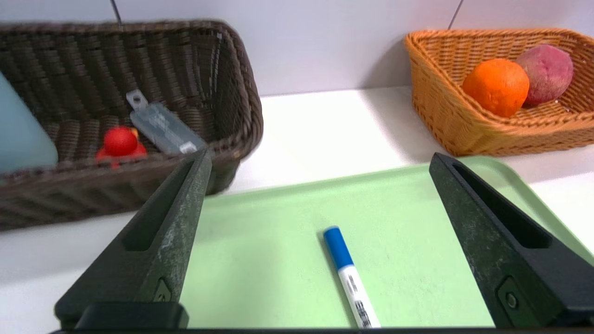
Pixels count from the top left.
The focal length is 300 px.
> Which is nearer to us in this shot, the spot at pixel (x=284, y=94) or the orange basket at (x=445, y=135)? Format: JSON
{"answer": "orange basket at (x=445, y=135)"}
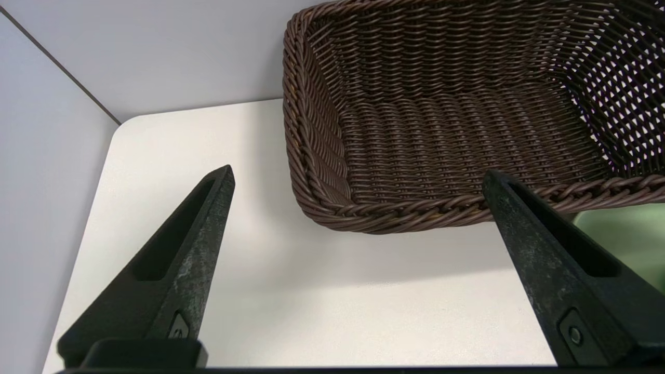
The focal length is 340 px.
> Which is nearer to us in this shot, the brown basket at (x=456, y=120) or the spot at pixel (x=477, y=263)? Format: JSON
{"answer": "spot at pixel (x=477, y=263)"}
